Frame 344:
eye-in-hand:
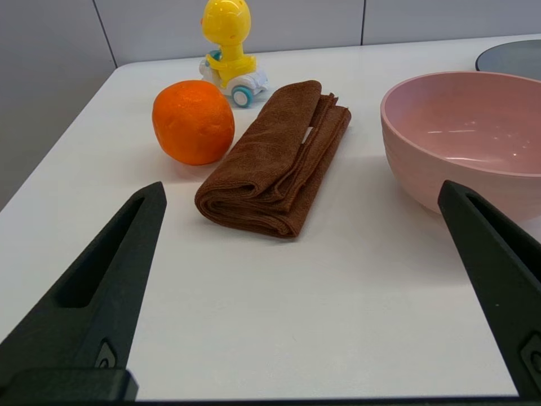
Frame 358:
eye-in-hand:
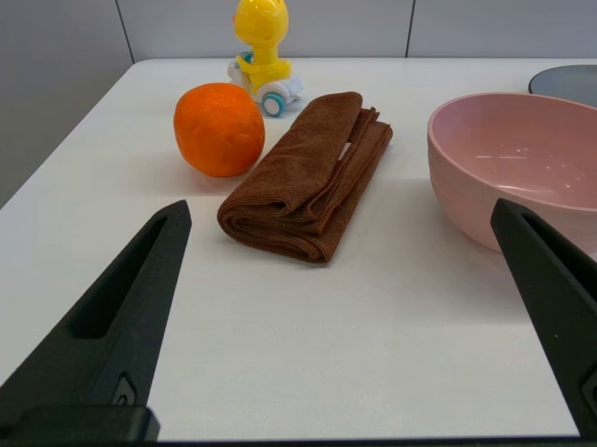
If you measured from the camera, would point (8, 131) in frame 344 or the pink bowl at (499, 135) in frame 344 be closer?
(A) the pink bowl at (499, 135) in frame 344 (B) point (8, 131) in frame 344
(A)
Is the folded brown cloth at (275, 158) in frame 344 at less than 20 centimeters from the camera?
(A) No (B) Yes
(A)
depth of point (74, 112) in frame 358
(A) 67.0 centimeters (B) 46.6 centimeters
(A)
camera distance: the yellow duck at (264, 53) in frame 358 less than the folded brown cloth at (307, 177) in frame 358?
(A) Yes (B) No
(B)
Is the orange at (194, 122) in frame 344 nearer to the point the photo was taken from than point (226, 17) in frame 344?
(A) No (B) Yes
(B)
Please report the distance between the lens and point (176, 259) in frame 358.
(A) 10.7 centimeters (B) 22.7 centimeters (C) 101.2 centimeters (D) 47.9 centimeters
(A)
